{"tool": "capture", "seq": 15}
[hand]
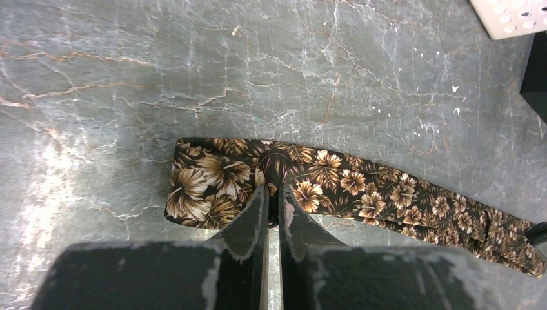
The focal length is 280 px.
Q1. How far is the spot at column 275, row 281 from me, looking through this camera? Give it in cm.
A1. 11

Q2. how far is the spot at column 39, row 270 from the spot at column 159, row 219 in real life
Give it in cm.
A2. 6

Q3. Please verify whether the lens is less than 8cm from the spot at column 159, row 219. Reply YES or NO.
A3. NO

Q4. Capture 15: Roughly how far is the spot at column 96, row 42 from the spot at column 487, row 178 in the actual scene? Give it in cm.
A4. 42

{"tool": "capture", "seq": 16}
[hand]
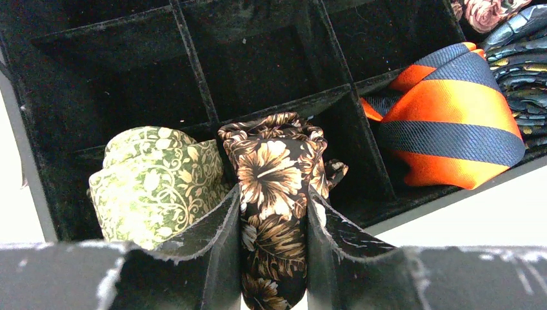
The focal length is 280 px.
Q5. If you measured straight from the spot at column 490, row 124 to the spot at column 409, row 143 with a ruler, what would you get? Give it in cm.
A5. 4

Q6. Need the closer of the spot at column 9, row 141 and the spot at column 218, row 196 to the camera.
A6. spot at column 218, row 196

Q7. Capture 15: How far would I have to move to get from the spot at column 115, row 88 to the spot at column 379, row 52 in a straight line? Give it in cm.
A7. 20

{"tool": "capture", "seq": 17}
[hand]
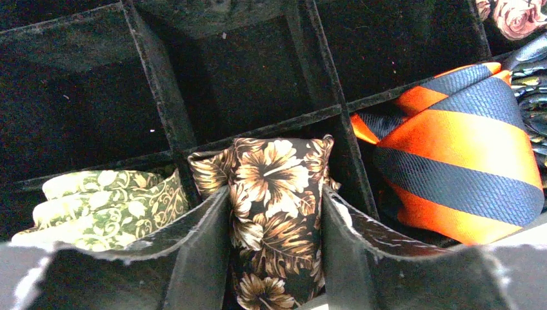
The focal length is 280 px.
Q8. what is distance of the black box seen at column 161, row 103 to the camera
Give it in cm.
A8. 13

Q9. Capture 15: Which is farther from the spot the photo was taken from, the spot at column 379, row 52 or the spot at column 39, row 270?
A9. spot at column 379, row 52

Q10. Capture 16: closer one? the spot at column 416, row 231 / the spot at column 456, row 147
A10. spot at column 456, row 147

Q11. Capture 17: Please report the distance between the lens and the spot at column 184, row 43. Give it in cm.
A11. 18

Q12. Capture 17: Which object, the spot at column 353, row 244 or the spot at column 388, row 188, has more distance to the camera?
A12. spot at column 388, row 188

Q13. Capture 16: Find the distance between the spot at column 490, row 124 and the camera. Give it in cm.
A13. 14

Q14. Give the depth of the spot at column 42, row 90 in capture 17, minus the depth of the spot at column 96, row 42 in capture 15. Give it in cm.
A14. 4

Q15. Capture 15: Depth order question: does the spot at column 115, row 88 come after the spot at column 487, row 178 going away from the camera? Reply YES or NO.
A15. NO

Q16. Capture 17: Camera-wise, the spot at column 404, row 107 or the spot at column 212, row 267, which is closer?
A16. spot at column 212, row 267

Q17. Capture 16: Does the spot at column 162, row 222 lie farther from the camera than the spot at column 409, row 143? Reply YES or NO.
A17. NO

